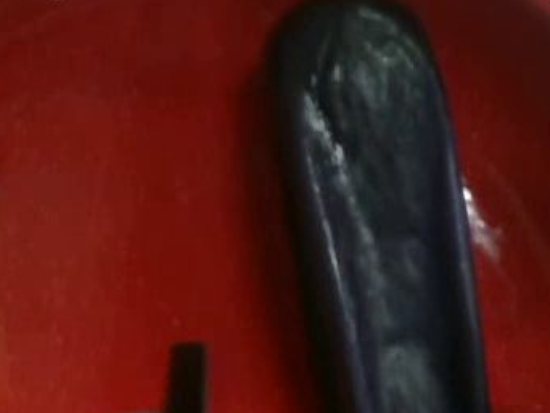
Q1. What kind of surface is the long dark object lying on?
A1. A shiny red surface

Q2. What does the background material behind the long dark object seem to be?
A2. Smooth material, possibly plastic

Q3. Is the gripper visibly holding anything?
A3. Nothing that can be seen

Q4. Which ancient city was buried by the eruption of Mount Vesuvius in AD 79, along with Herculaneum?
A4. Pompeii

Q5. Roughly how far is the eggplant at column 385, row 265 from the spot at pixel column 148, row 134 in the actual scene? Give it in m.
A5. Around 0.071 m

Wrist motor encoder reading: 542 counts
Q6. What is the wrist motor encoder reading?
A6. The wrist motor encoder reads 542 counts.

